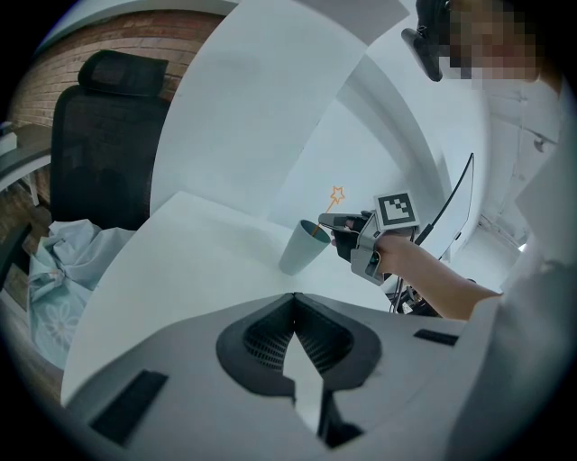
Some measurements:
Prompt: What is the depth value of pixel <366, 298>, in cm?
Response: approximately 38.4 cm

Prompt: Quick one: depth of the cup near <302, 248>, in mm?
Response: approximately 265 mm

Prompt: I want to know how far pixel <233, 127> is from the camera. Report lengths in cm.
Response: approximately 29.6 cm

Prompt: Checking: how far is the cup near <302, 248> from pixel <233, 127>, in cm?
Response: approximately 35.4 cm

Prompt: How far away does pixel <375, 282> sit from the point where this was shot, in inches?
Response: approximately 7.8 in

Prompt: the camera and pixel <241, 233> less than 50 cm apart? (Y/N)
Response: Y

